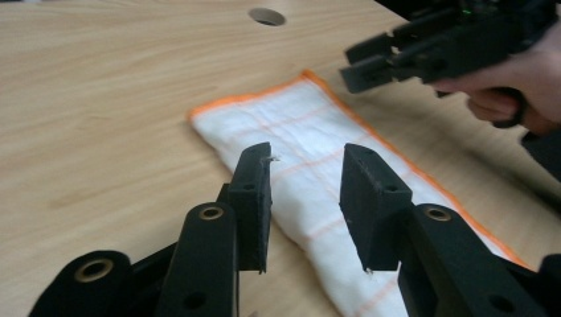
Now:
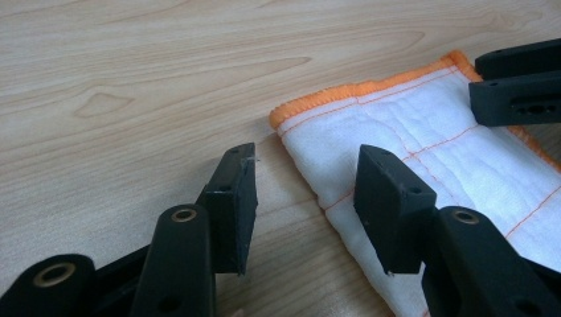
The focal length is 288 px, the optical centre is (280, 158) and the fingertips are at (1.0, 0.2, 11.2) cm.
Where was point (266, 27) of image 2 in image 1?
[188, 72]
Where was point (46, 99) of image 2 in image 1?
[59, 121]
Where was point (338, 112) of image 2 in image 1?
[226, 112]
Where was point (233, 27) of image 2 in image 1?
[167, 74]
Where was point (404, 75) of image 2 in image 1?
[272, 88]
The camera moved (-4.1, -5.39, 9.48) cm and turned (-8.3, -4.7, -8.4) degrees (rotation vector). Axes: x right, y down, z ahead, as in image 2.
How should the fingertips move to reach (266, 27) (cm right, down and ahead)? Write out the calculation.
Match in image 1: (188, 72)
Lens distortion: small
Corrected for the turn = (188, 72) rotated by (8.3, 4.7, 8.4) degrees = (226, 15)
Shift in x = 226 - 266 = -40 px
Pixels from centre = 226 - 280 = -54 px
Depth = (focal length * move right - pixels from centre * move ahead) / shift = (288 * (-4.1) - (-54) * 9.48) / (-40) = (-1180.8 - (-511.92)) / (-40) = -668.88 / (-40) = 16.7 cm
Right of the camera = (x - centre x) * depth / focal length = (266 - 280) * 16.7 / 288 = -0.8 cm
Down from the camera = (y - centre y) * depth / focal length = (27 - 158) * 16.7 / 288 = -7.6 cm
Offset = (right, down, depth) - fingertips = (-0.8, -7.6, 16.7) - (1.0, 0.2, 11.2) = (-1.8, -7.8, 5.5) cm
Between the fingers? no
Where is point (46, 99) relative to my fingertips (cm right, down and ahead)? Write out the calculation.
Match in image 1: (59, 121)
Lens distortion: small
Corrected for the turn = (59, 121) rotated by (8.3, 4.7, 8.4) degrees = (98, 51)
Shift in x = 98 - 46 = 52 px
Pixels from centre = 98 - 280 = -182 px
Depth = (focal length * move right - pixels from centre * move ahead) / shift = (288 * (-4.1) - (-182) * 9.48) / 52 = (-1180.8 - (-1725.36)) / 52 = 544.56 / 52 = 10.5 cm
Right of the camera = (x - centre x) * depth / focal length = (46 - 280) * 10.5 / 288 = -8.5 cm
Down from the camera = (y - centre y) * depth / focal length = (99 - 158) * 10.5 / 288 = -2.2 cm
Offset = (right, down, depth) - fingertips = (-8.5, -2.2, 10.5) - (1.0, 0.2, 11.2) = (-9.5, -2.4, -0.7) cm
Between the fingers? no
